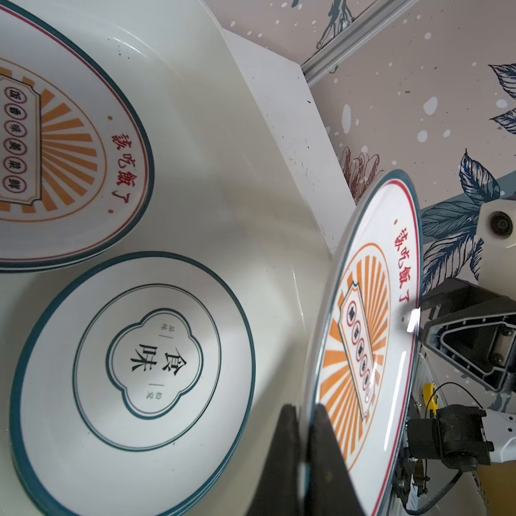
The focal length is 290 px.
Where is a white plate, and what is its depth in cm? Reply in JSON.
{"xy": [132, 393], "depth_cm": 21.8}
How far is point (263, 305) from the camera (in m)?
0.368
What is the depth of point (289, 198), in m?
0.354
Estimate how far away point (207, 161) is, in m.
0.354
